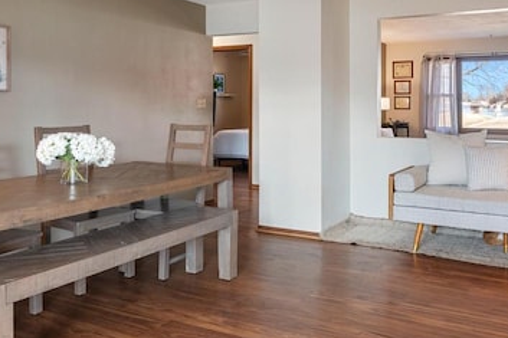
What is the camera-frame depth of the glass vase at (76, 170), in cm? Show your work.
Edges: (61, 172), (88, 172)
Real size across the line of sight: about 15.6 cm
Size in pixels = 88 - 61 = 27 px
Focal length: about 490 px
Depth = focal length * real size / size in pixels = 490 * 15.6 / 27 = 283.1 cm
